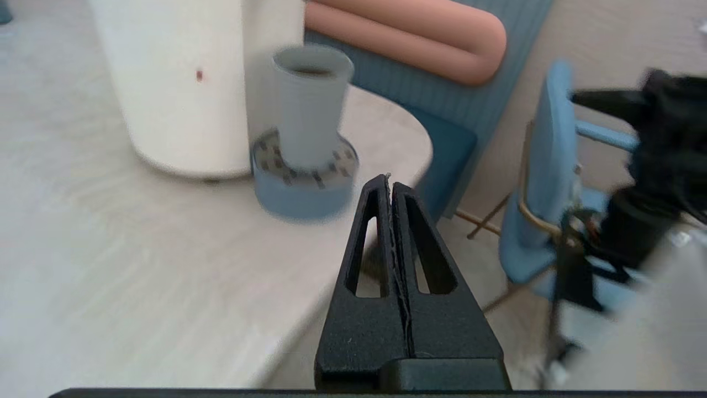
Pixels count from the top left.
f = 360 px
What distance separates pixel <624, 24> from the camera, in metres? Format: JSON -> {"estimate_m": 0.961}
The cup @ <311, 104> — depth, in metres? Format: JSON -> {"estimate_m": 0.334}
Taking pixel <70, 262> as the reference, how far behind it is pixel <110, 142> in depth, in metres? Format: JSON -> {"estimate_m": 0.139}
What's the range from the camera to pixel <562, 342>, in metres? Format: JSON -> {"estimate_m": 0.400}
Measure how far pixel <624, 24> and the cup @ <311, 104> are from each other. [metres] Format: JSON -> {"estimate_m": 1.071}
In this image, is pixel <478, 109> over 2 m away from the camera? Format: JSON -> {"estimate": false}
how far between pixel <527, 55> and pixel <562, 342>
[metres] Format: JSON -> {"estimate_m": 0.993}
